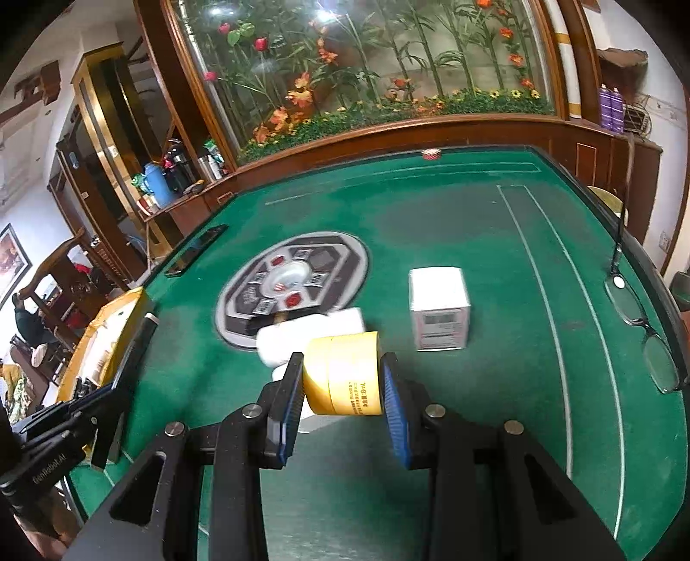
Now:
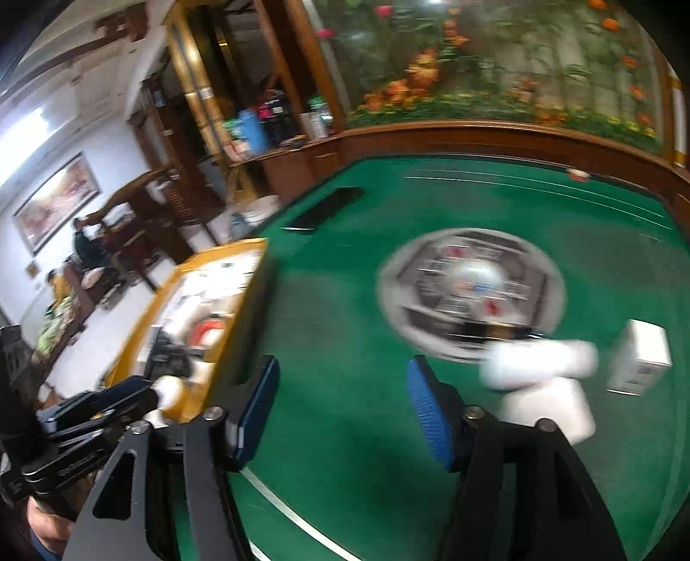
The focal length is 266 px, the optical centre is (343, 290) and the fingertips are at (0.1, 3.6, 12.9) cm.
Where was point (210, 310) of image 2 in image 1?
[110, 351]
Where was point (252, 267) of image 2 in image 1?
[130, 312]
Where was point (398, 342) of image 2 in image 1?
[220, 345]
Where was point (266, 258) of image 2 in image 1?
[144, 302]
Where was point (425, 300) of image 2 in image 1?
[244, 307]
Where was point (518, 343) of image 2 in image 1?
[283, 323]
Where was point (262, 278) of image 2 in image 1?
[139, 319]
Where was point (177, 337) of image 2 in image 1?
[91, 377]
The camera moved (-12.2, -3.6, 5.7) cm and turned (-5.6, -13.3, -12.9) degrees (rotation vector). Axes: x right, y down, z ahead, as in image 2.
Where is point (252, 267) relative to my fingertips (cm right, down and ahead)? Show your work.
In image 1: (130, 312)
Lens distortion: too large to triangulate
Depth ≈ 30.8 cm
Right of the camera ≈ -11.0 cm
Down from the camera ≈ -2.8 cm
From the fingertips = (right, down, depth) - fingertips = (-11.0, -2.8, 30.8) - (0.1, 3.6, 12.9) = (-11.1, -6.4, 17.9) cm
Would closing now pinch that exact spot? no
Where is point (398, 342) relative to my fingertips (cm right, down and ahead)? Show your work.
In image 1: (220, 345)
Lens distortion: too large to triangulate
Depth ≈ 22.0 cm
Right of the camera ≈ 4.7 cm
Down from the camera ≈ 4.4 cm
From the fingertips = (right, down, depth) - fingertips = (4.7, 4.4, 22.0) - (0.1, 3.6, 12.9) = (4.6, 0.8, 9.1) cm
Would closing now pinch that exact spot? no
